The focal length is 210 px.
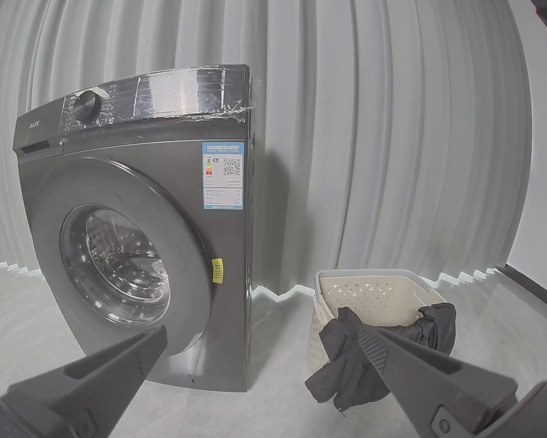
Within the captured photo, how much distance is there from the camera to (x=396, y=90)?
848mm

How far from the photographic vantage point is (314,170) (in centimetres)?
94.5

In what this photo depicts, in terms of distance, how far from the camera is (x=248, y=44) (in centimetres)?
67.4

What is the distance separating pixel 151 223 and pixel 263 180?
2.149 ft

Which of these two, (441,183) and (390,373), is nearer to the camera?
(390,373)

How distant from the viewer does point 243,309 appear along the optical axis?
1.349ft

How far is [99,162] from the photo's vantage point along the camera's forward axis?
264mm

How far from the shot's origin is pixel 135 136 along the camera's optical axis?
0.290 m

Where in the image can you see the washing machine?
[140,239]

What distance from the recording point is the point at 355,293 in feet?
2.240

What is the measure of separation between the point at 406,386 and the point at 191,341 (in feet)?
1.420

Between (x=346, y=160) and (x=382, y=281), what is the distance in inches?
20.23

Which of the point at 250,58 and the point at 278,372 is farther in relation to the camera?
the point at 250,58

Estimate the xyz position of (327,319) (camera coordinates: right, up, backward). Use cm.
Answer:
(13.6, -24.5, -46.5)

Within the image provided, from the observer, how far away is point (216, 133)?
0.999 ft

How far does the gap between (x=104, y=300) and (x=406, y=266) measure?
1.427m

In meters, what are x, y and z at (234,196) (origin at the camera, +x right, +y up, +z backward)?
(-0.065, 0.038, -0.339)

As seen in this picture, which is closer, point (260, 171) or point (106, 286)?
point (106, 286)
